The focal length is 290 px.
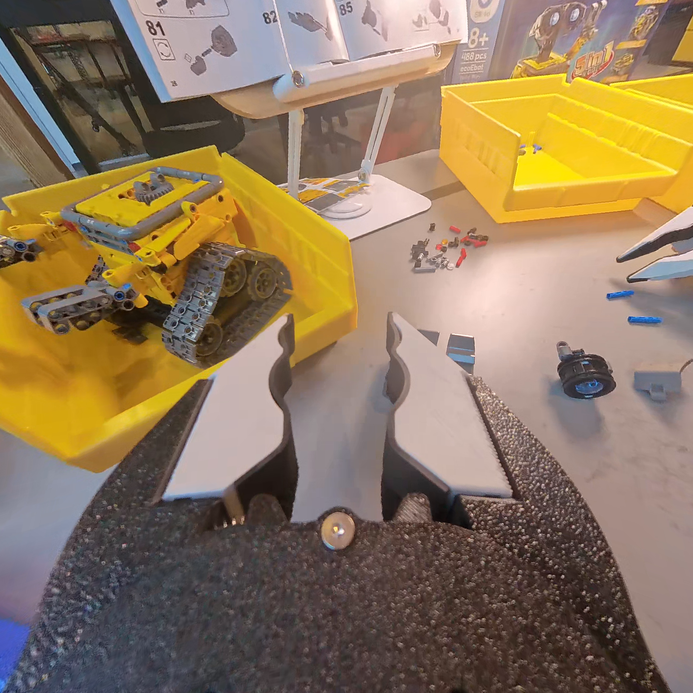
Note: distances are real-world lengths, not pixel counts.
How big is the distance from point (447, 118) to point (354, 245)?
0.315m

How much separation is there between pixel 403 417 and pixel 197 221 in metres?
0.211

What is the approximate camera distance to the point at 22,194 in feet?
0.933

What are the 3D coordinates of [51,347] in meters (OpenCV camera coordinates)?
(-0.204, 0.001, 0.201)

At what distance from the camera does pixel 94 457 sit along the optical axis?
0.173 meters

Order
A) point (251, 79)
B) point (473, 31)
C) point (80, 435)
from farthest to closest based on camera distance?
point (473, 31)
point (251, 79)
point (80, 435)

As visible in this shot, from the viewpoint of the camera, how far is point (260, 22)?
24.1 centimetres

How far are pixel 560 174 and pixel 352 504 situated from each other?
0.592 m

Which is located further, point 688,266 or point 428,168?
point 428,168

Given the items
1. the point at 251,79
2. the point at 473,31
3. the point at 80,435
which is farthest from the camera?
the point at 473,31

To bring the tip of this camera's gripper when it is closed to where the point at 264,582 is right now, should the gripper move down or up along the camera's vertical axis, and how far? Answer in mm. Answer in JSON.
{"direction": "down", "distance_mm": 52}

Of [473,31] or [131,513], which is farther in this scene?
[473,31]

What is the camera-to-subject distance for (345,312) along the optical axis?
0.751ft

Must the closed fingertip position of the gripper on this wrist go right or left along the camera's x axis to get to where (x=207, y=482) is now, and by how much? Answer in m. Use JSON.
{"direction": "left", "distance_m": 0.030}

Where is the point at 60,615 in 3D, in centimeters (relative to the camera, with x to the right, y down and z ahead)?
(-4.4, 4.2, 4.5)

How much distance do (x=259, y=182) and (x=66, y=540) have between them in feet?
1.020

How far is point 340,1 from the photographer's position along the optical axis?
0.268m

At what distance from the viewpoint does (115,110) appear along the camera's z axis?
9.503 ft

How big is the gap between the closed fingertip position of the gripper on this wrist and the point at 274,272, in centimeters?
17.1

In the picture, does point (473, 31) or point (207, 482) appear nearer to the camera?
point (207, 482)

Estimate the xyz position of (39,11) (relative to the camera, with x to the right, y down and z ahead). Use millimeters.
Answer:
(-997, -1089, 946)

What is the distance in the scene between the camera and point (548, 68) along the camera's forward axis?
49.4cm

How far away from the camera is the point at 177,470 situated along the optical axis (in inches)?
2.60

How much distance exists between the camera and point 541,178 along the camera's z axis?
468 mm

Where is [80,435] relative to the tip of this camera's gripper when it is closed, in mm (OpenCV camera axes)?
(-160, 68, 22)

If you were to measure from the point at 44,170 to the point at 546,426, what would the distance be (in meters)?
2.638

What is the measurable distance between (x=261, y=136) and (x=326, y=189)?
3157 millimetres
